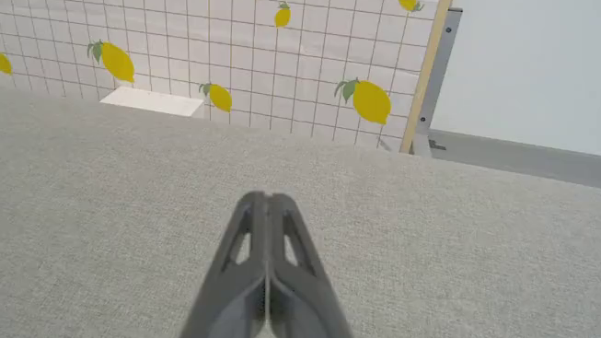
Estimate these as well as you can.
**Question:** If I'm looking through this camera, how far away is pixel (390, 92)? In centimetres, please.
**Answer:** 95.0 centimeters

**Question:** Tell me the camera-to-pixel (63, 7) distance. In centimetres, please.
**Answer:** 96.7 centimeters

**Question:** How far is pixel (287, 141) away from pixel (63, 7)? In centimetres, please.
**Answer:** 79.3 centimeters

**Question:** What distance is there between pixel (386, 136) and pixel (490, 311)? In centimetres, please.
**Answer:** 71.5 centimeters

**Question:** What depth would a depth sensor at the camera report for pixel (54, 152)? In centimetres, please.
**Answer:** 39.8 centimeters

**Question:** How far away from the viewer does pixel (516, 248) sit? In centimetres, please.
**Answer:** 36.8 centimeters

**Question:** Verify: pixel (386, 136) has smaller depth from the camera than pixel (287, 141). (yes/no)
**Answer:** no

